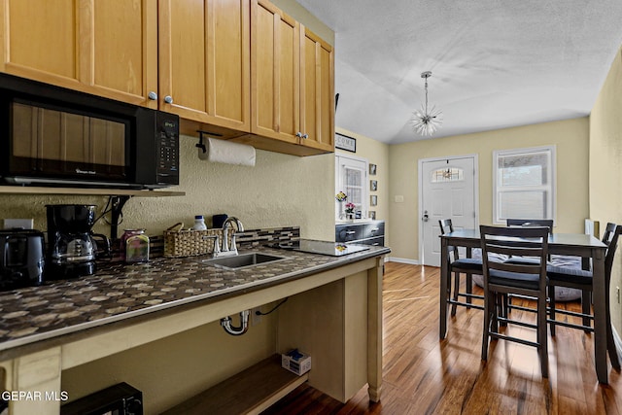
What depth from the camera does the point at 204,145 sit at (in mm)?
1586

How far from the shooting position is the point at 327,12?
2.35 m

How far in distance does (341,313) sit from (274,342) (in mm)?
661

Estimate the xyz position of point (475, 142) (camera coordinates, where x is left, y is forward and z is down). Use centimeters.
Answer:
(-272, 511, -107)

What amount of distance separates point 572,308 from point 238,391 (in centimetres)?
352

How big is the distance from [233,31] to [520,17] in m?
2.16

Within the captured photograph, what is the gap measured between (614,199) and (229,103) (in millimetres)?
3198

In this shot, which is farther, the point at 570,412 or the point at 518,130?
the point at 518,130

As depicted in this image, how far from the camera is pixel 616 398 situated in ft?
5.76

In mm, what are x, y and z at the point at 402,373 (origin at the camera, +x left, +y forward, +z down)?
(-607, 2045, 1098)

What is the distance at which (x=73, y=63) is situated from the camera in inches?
41.5

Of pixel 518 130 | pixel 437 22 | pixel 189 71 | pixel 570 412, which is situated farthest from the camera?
pixel 518 130

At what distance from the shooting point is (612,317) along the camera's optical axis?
2.62 metres

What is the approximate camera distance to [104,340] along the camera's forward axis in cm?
75

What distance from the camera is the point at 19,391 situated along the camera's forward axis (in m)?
0.62

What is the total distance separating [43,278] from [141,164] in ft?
1.61

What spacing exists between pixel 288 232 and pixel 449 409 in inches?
55.9

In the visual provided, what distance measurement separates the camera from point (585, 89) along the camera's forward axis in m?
3.47

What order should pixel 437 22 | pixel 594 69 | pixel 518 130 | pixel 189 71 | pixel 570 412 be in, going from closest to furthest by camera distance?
pixel 189 71 → pixel 570 412 → pixel 437 22 → pixel 594 69 → pixel 518 130

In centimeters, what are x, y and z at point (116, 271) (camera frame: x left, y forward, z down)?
(76, 120, 25)

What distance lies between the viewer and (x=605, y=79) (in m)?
3.10

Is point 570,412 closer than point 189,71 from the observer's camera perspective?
No

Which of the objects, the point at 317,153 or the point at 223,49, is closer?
the point at 223,49
